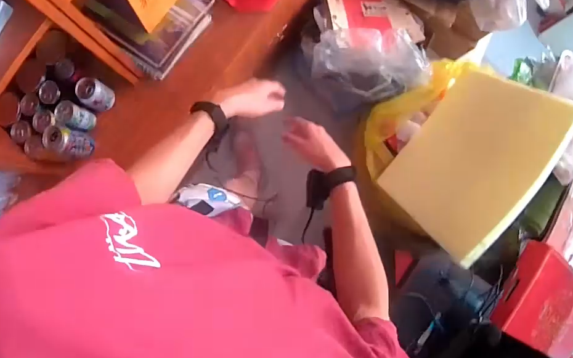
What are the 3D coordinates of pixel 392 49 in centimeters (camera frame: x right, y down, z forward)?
(35.0, -39.4, 112.2)

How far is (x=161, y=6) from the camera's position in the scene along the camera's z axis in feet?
2.449

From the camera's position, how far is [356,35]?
1.101 metres

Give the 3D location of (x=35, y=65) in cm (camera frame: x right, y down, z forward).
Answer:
(-59.4, -25.2, 72.4)

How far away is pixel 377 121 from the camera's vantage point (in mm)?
1210

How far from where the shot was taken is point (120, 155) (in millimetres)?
896

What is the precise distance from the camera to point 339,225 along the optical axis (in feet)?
1.994

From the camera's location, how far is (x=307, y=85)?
162.6cm

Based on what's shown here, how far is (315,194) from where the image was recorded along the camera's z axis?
0.685 metres

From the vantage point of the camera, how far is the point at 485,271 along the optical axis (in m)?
1.080

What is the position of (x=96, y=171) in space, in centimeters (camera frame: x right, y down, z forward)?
(-21.9, -0.2, 40.2)

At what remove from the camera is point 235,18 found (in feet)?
2.903
